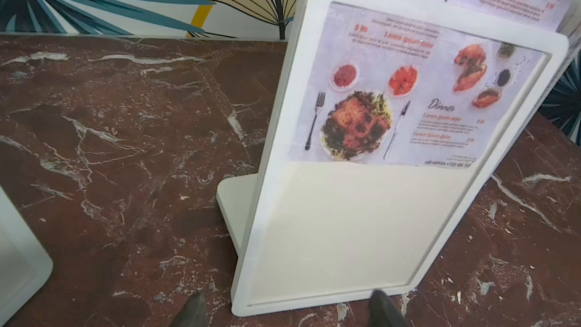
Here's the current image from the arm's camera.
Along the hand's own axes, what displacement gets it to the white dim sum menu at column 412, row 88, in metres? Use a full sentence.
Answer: In the gripper's own frame, the offset from the fingertips to the white dim sum menu at column 412, row 88 is 0.069 m right, 0.028 m up and 0.099 m forward.
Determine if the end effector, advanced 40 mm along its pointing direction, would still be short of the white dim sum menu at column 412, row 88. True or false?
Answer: True.
